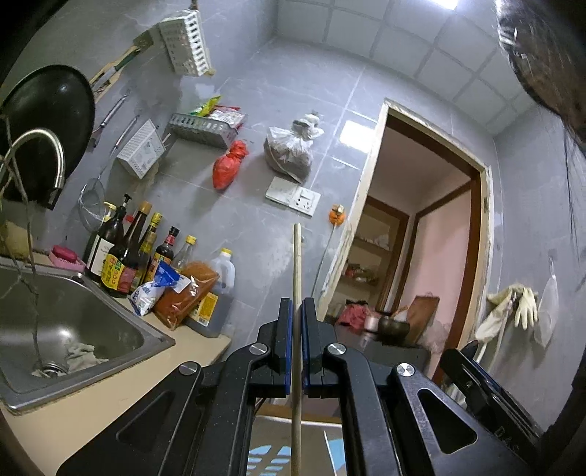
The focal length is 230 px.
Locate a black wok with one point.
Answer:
(47,121)

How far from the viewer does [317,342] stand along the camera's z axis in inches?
3.45

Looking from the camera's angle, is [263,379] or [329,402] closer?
[263,379]

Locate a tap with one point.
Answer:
(60,160)

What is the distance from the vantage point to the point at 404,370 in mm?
66

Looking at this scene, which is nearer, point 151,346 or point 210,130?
point 151,346

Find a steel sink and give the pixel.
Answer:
(73,322)

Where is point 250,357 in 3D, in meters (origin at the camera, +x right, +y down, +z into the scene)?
(-0.016, 0.042, 0.077)

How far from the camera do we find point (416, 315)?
1.346 meters

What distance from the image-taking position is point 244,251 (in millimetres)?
702

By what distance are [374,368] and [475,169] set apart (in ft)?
4.839

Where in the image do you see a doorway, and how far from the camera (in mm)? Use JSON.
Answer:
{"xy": [421, 238], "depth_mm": 1813}

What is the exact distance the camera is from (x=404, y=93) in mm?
928

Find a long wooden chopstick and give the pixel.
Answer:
(297, 264)

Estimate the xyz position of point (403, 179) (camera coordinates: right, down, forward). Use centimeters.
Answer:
(108.9, -66.9, 197.9)

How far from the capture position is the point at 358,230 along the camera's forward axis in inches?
86.91

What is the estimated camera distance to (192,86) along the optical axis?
658mm

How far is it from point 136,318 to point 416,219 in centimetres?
229.9

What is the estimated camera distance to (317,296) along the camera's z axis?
70.4 cm

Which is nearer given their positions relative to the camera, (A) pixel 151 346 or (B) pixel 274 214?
(A) pixel 151 346

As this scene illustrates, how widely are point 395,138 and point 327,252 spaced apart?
1.392m

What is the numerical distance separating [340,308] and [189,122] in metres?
1.775
